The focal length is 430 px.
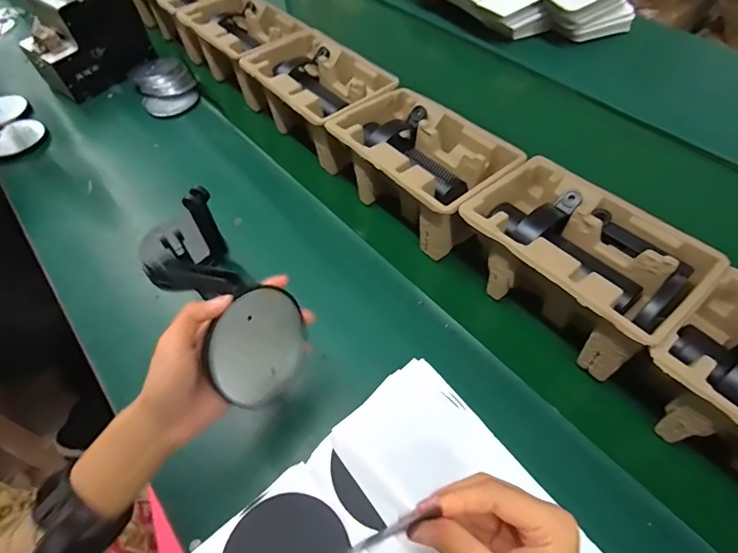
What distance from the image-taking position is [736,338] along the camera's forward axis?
1.361 feet

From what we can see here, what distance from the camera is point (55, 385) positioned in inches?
34.25

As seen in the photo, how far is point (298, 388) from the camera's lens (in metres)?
0.536

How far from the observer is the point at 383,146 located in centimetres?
53.4

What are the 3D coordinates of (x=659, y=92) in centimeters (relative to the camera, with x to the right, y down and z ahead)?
(62.5, -39.5, 93.5)

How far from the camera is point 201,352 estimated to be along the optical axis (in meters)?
0.332

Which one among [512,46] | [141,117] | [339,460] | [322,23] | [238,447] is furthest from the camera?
[322,23]

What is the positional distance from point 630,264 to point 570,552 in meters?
0.312

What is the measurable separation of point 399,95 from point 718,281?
44.0 cm

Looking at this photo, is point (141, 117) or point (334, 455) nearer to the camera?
point (334, 455)

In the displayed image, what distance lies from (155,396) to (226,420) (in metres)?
0.209

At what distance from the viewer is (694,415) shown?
37.7cm

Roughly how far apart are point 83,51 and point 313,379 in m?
0.714

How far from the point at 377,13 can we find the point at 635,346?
3.419 feet

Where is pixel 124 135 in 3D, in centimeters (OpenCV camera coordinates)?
(-41.9, -24.2, 74.7)

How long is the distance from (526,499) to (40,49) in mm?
984

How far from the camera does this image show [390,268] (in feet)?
1.813

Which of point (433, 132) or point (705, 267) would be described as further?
point (433, 132)

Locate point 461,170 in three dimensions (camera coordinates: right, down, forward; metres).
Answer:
(0.116, -0.133, 0.545)

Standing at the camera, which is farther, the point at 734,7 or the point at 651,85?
the point at 734,7

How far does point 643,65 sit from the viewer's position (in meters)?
0.907

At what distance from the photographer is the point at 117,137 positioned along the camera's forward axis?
749mm

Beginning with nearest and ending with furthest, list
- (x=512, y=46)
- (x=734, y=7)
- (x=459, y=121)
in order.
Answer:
(x=459, y=121) → (x=512, y=46) → (x=734, y=7)
